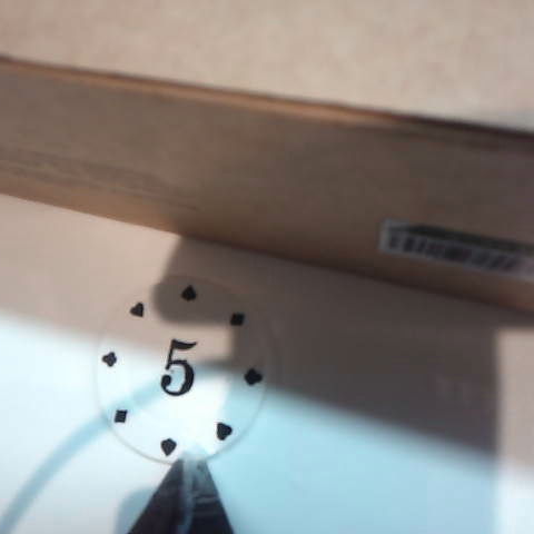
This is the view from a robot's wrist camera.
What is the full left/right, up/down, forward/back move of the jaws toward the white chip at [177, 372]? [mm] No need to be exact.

5 to the left / 5 up / 19 forward

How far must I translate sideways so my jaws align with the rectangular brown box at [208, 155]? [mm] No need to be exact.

5 to the right

